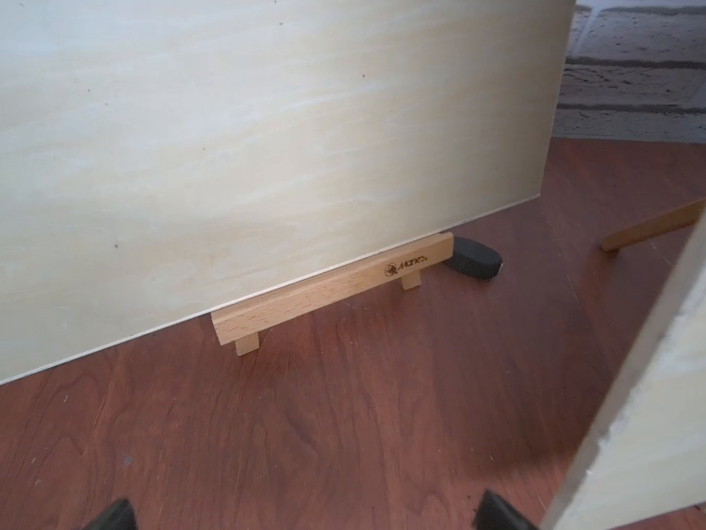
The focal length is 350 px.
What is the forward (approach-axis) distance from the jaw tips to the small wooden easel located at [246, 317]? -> I'd say 14.9cm.
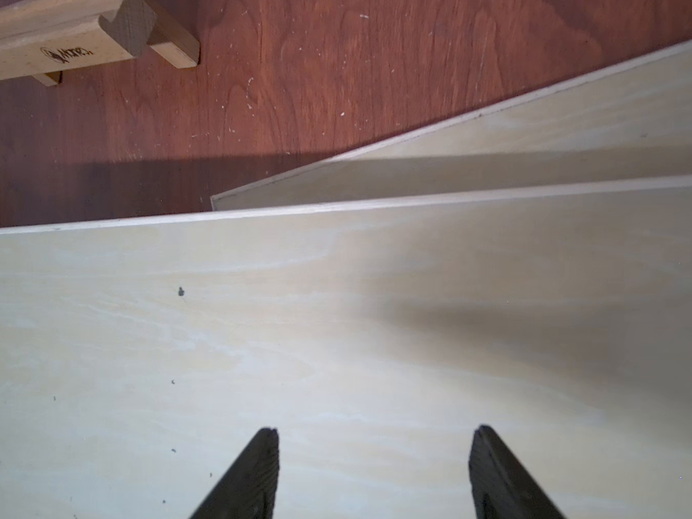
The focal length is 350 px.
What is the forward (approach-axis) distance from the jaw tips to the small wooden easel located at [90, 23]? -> I'd say 12.6cm.
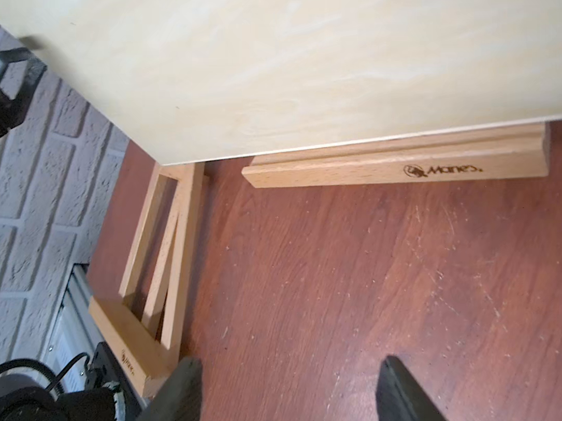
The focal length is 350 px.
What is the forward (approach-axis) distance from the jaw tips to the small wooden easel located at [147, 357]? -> I'd say 17.4cm.
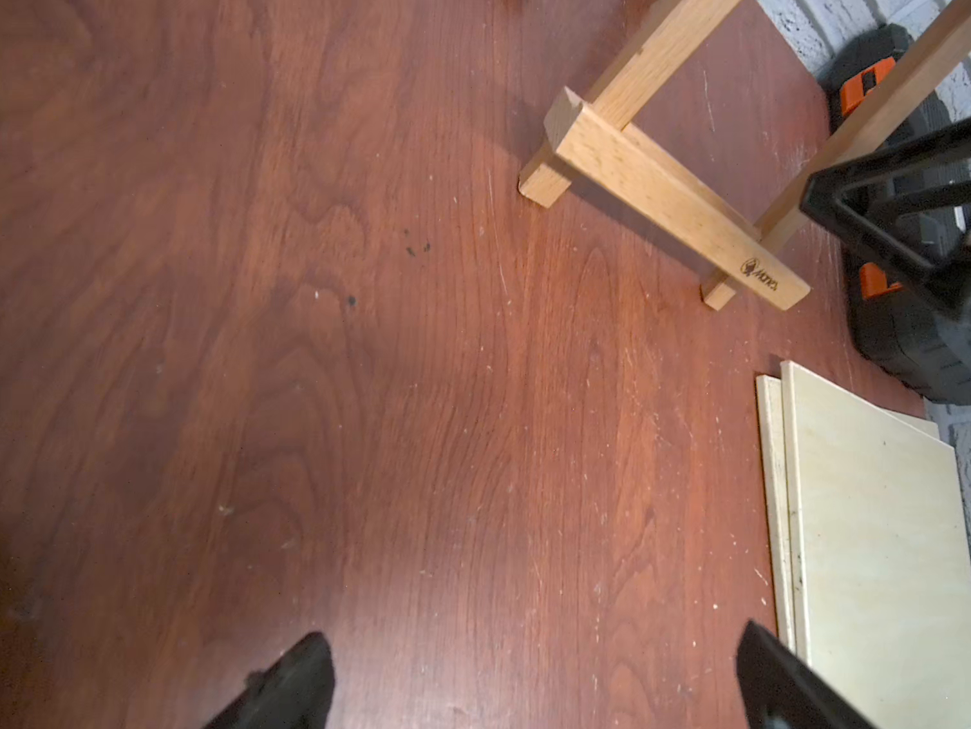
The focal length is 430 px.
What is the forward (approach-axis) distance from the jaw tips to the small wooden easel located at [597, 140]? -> I'd say 16.5cm.
